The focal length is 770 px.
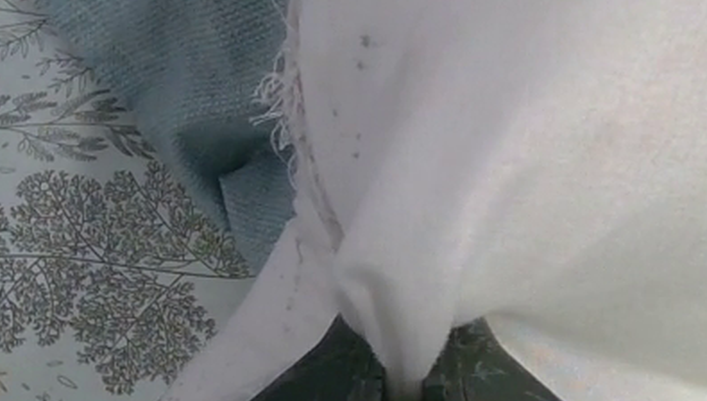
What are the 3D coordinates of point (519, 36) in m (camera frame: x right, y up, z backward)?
(0.027, 0.026, -0.121)

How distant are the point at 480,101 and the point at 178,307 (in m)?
0.273

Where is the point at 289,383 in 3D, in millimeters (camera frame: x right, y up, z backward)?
(-7, -22, -94)

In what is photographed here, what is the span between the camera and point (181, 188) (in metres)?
0.379

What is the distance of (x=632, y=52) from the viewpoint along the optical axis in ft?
0.410

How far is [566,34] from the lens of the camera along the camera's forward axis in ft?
0.399

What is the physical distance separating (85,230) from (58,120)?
0.178 feet

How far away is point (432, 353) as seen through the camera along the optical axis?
0.104 m

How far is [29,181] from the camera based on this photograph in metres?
0.365

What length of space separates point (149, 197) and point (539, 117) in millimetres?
285

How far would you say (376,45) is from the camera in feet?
0.437

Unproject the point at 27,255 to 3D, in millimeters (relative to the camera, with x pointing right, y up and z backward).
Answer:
(-144, -24, -357)

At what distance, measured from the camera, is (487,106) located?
120 millimetres

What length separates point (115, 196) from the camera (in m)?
0.373

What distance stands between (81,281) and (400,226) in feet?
0.910

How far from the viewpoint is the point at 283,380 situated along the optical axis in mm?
95
